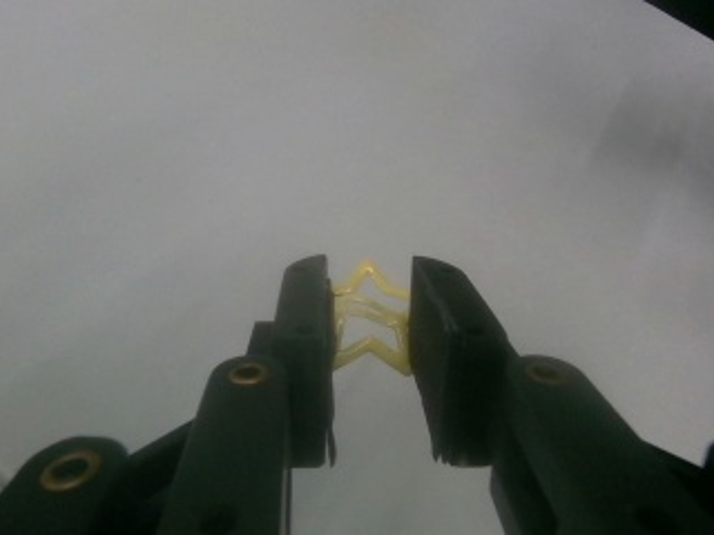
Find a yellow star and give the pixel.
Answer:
(371, 322)

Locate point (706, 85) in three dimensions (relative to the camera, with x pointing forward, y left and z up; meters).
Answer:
(0.384, -0.264, 0.138)

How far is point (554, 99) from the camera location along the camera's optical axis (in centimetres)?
31.5

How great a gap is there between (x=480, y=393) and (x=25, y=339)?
151 mm

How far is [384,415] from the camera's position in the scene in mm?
175

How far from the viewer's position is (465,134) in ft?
0.888

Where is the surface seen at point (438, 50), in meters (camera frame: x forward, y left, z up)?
(0.307, -0.050, 0.136)

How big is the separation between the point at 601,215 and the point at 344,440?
0.191 meters

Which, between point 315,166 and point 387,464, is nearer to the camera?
point 387,464

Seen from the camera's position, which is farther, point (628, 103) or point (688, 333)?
point (628, 103)

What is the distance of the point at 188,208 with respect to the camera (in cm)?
19.5

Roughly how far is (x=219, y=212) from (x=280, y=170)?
0.122 ft

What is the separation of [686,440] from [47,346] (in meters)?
0.250

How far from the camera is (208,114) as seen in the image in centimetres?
22.4

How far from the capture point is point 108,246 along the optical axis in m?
0.176

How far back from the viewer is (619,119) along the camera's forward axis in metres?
0.325

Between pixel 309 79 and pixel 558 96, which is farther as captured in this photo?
pixel 558 96

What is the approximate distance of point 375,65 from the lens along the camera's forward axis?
0.918ft
